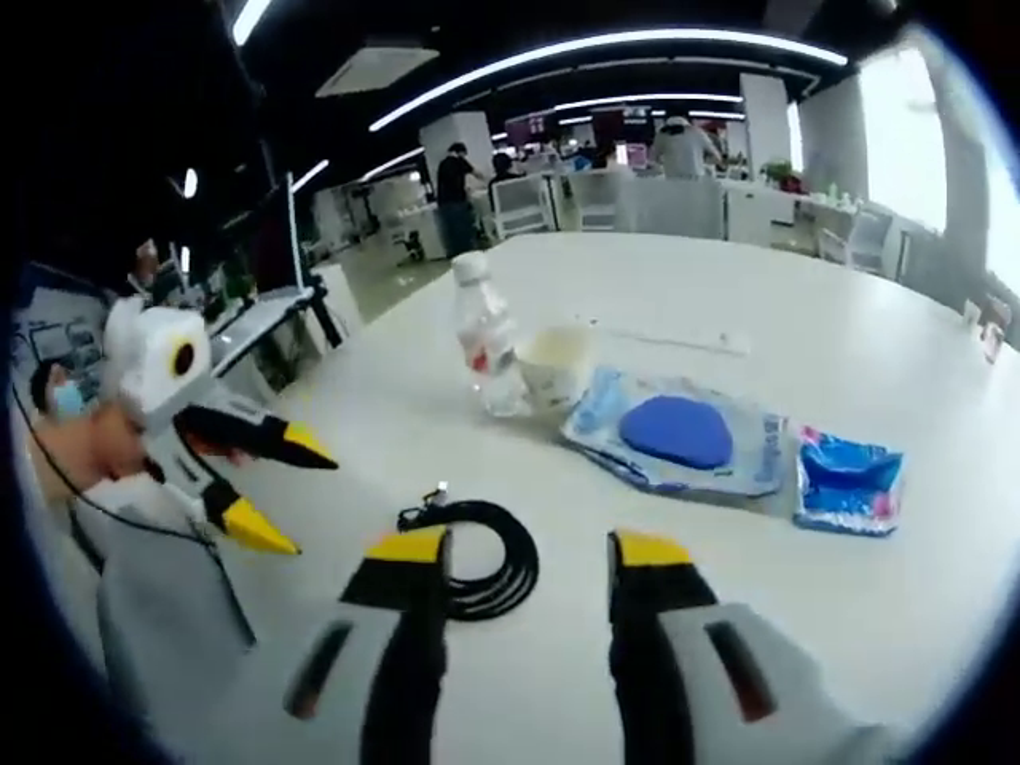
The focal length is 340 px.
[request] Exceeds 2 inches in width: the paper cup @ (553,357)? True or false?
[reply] true
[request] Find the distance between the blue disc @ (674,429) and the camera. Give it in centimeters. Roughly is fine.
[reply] About 29 centimeters.
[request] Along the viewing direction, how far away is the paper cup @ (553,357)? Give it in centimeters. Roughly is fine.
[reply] Depth: 30 centimeters.
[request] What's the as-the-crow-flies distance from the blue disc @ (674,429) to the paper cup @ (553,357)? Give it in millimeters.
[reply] It's about 132 millimeters.
